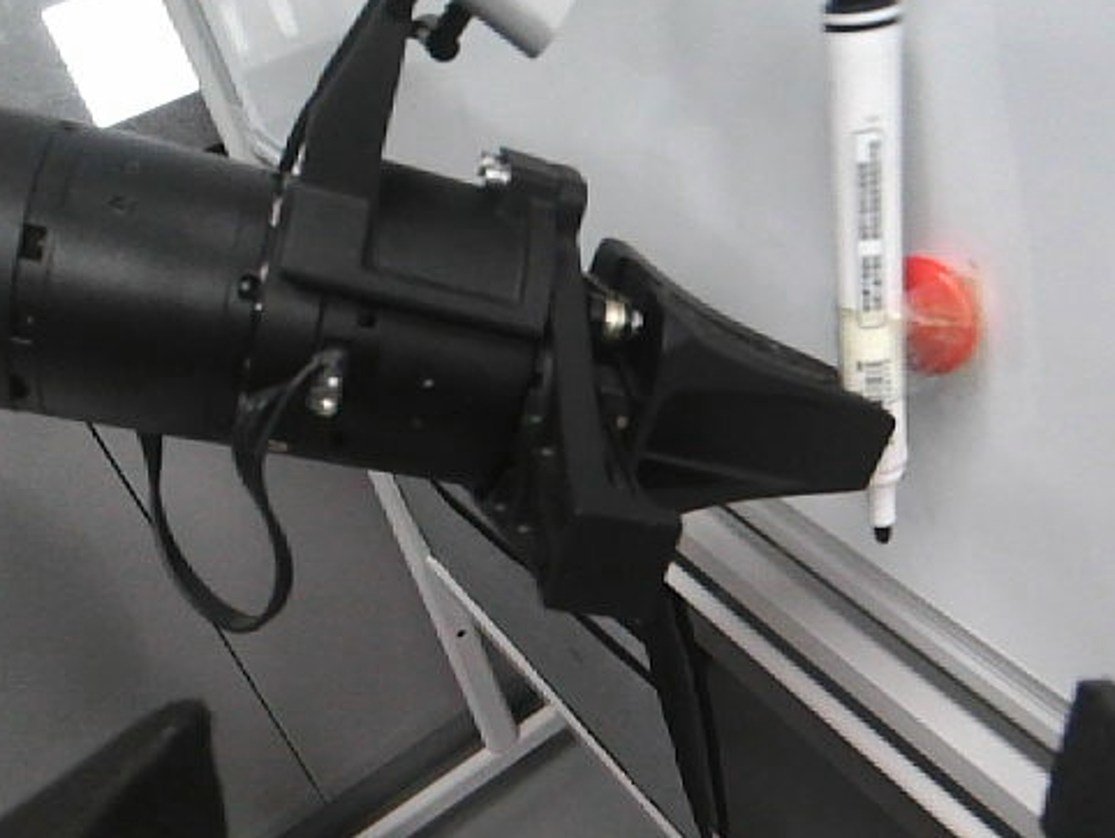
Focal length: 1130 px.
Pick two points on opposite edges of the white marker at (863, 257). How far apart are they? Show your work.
True size ≈ 1.5 cm
Edges: (838, 258), (903, 257)
Size in pixels = √((903 - 838)² + (258 - 257)²) = 65 px
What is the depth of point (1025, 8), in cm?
21.8
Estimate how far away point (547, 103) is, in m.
0.396
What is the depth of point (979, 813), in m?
0.401
